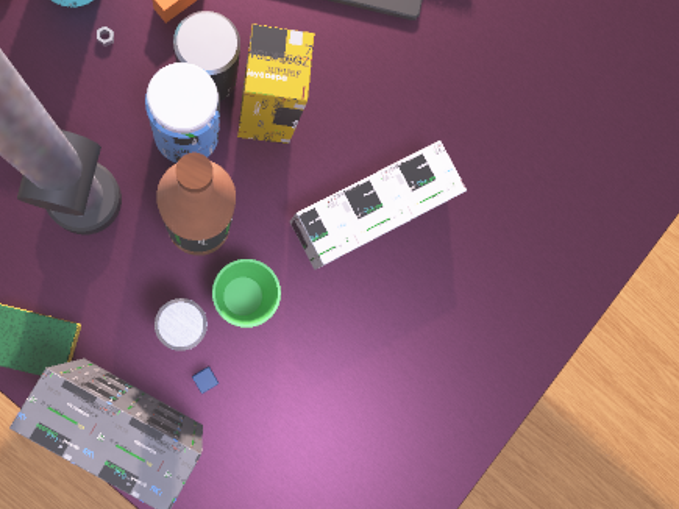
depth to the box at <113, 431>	625 millimeters
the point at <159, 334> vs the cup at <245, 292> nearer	the point at <159, 334>
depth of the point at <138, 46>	863 millimeters
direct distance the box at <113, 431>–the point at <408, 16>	629 millimeters
